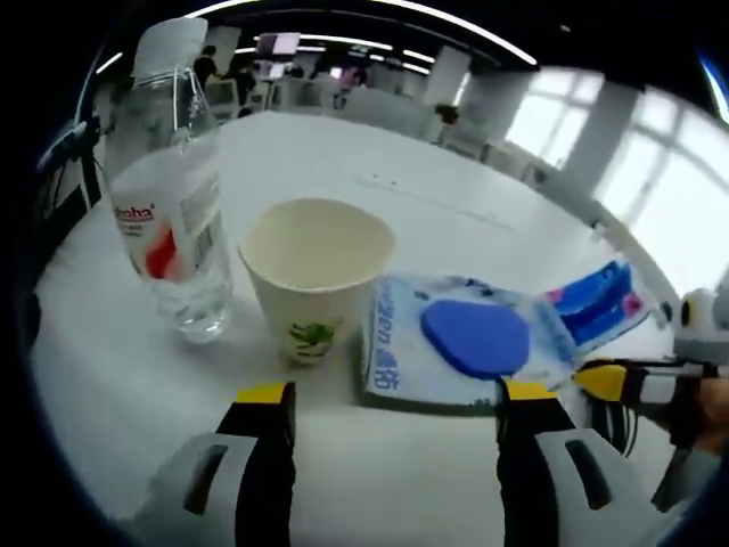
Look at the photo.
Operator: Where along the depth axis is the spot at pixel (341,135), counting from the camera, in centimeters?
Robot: Approx. 57.1 centimeters
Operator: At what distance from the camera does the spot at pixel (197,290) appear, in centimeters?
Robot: Approx. 9.4 centimeters
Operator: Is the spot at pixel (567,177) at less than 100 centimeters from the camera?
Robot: No
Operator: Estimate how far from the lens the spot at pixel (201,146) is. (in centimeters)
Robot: Approx. 6.5 centimeters
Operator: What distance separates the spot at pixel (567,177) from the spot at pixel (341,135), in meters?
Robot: Approx. 2.914 meters
